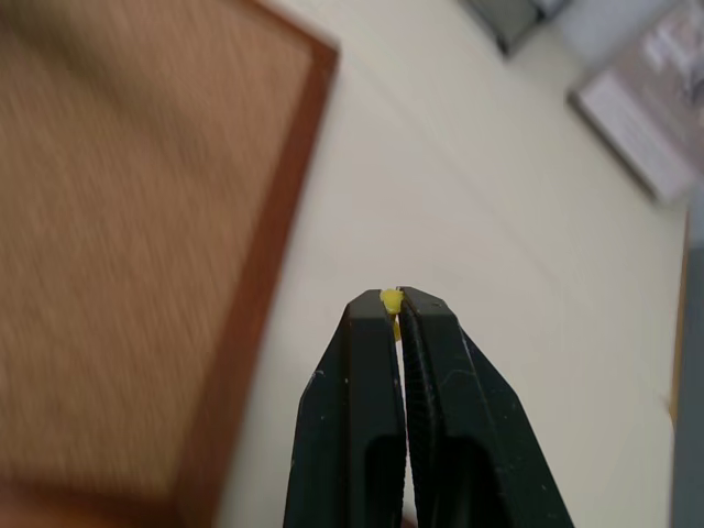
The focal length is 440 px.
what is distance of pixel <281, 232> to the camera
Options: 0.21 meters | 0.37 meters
0.21 meters
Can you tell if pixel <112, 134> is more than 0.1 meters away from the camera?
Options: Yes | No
Yes
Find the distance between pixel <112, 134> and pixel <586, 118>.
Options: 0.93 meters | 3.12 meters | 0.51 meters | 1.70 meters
0.51 meters
